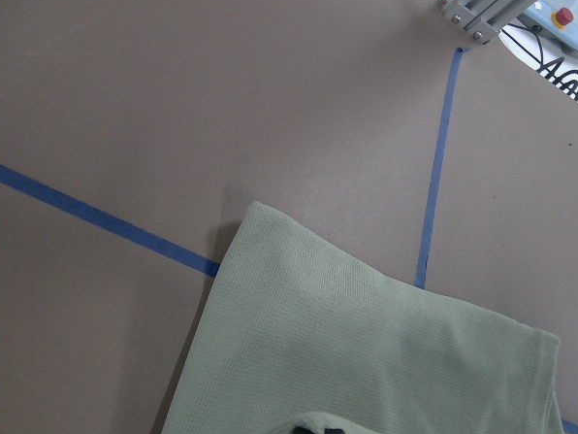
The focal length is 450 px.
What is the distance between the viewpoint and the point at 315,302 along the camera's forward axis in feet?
1.066

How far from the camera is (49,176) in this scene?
0.912ft

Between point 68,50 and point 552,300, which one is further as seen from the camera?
point 552,300

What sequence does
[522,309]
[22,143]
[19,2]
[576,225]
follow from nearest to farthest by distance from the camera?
[22,143] → [19,2] → [522,309] → [576,225]

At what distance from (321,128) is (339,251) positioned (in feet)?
0.357

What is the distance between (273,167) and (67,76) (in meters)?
0.156

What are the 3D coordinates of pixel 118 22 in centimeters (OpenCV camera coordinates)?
(-12.6, -14.4, 33.3)

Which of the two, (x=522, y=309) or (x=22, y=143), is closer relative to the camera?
(x=22, y=143)

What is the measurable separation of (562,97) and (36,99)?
1.939 feet

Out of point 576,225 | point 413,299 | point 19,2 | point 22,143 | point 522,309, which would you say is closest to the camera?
point 22,143

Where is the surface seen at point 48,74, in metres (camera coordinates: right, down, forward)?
(-0.160, -0.095, 0.298)

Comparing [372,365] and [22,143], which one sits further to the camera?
[372,365]

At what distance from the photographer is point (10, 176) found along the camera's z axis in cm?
26.8

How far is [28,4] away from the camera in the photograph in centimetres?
30.6

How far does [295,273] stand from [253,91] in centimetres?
15.2

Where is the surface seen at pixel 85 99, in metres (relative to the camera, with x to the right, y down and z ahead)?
(-0.137, -0.079, 0.303)

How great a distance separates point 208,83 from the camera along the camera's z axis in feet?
1.145

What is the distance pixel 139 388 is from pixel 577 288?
431 millimetres

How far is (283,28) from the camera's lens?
15.82 inches

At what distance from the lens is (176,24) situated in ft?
1.160

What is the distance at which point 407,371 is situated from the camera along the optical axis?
34.1 cm

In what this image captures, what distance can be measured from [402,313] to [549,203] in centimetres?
25.2

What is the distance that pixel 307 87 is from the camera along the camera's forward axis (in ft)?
1.286
